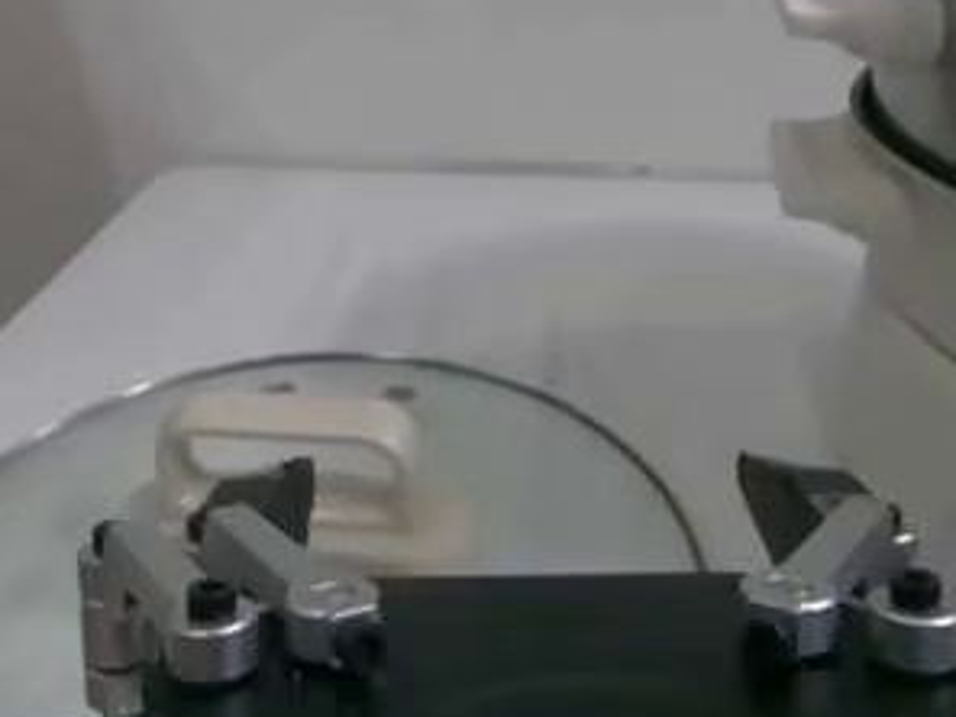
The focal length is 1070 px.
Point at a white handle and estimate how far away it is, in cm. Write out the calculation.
Position in the image: (847, 4)
Edge pixels: (779, 9), (941, 9)
Span in the image = 941 - 779 = 162 px
Physical span ~ 4.6 cm
Depth = focal length * physical span / span in the image = 1070 * 4.6 / 162 = 30.4 cm
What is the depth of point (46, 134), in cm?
75.6
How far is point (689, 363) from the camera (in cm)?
50.3
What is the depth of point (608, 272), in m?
0.590
